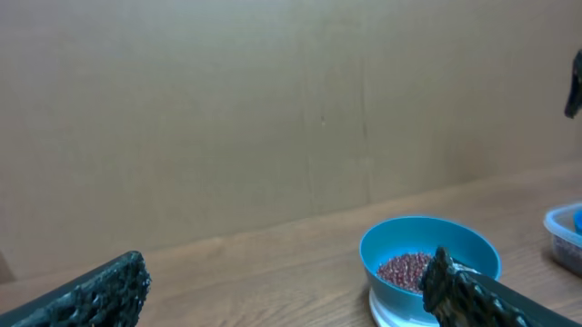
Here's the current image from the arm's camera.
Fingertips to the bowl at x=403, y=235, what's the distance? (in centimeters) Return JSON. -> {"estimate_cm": 42.0}
